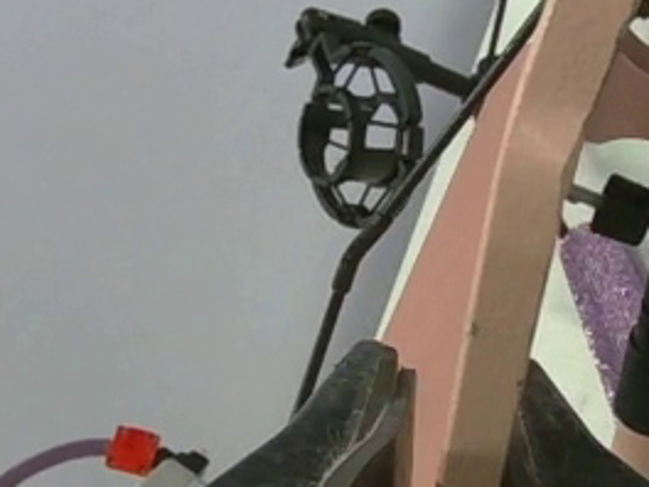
Input: I'd like the distance from the camera to the surface at [357, 372]. I need it in centimeters. Answer in JSON.
Output: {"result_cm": 12.9}
Input: Compute the depth of the surface at [188, 205] in camera coordinates. I need it in centimeters. Answer in JSON.
Output: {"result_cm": 85.6}
Input: How far away from the viewer does the surface at [165, 215] sit? I need it in centimeters. Answer in JSON.
Output: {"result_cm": 85.2}
Input: How much distance separates the camera from the surface at [271, 480]? I need it in centimeters. Answer in JSON.
Output: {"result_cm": 9.4}
Input: Which one is more distant from the lens: the surface at [298, 257] or the surface at [335, 419]? Answer in JSON.
Output: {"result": "surface at [298, 257]"}
Input: Any idea how far the surface at [188, 205] is from the surface at [40, 13]? I need it in centimeters. Answer in JSON.
Output: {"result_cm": 17.7}
